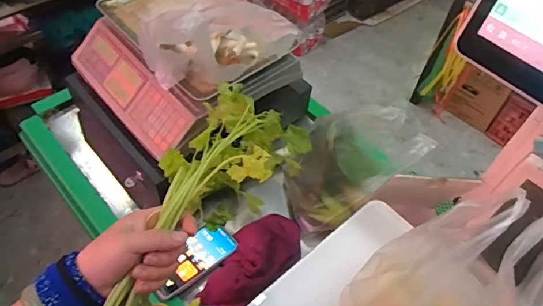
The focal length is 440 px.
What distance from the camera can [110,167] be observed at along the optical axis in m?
0.852

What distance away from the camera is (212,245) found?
781 millimetres

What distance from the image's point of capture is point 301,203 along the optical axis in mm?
804

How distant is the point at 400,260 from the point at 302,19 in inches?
82.37

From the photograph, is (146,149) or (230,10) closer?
(230,10)

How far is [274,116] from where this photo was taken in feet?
2.087

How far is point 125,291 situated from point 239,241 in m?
0.375

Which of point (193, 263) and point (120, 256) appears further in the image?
point (193, 263)

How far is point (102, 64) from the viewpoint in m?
0.847

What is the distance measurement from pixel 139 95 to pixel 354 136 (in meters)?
0.393

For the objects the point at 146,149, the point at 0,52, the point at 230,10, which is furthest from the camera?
the point at 0,52

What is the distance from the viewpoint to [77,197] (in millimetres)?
1122

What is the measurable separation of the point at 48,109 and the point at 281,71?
0.516 metres

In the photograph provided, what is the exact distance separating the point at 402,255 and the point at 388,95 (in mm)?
2013

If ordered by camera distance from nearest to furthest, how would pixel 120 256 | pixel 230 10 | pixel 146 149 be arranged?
pixel 120 256 < pixel 230 10 < pixel 146 149

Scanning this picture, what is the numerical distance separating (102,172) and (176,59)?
0.311 meters

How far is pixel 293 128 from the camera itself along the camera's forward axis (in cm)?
69.6

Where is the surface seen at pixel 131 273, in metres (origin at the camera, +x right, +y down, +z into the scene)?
(-0.132, 0.114, 0.420)

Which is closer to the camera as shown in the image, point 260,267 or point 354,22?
point 260,267

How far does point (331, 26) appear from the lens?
2739mm

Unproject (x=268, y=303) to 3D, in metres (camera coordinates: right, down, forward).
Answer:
(-0.003, 0.169, 0.499)

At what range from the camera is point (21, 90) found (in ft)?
5.784

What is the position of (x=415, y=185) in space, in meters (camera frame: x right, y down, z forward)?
(0.189, 0.042, 0.579)
